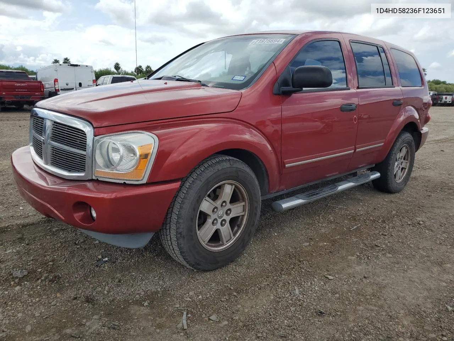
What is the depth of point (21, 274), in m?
2.400
